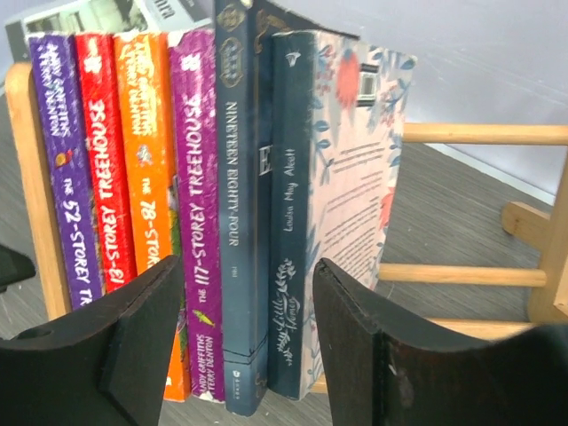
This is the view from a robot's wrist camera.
The depth of pixel (311, 59) is 17 centimeters.
Checking pixel (177, 90) against pixel (505, 291), the farther from the camera turns out to be pixel (505, 291).
A string stretched from pixel (177, 90) to pixel (406, 19) would measure 30 centimeters.
Along the camera's viewing axis, pixel (242, 201) is 18 centimeters out.
The estimated depth of pixel (406, 19) from the camera is 38 centimeters.
